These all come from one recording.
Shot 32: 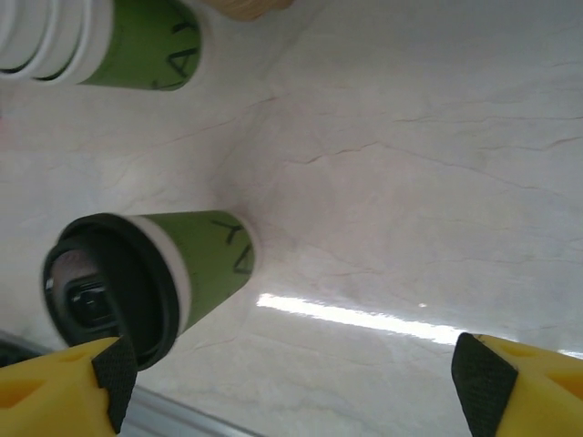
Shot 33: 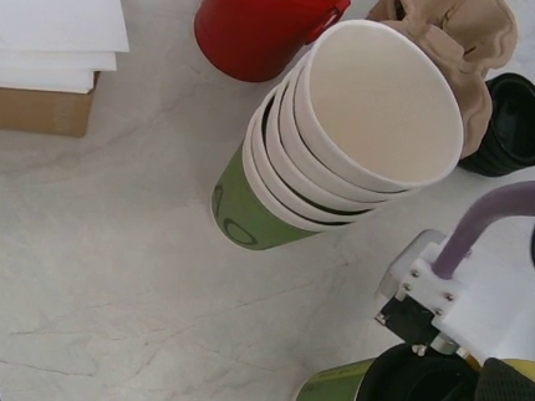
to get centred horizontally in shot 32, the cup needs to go right.
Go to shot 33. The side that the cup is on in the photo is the right.
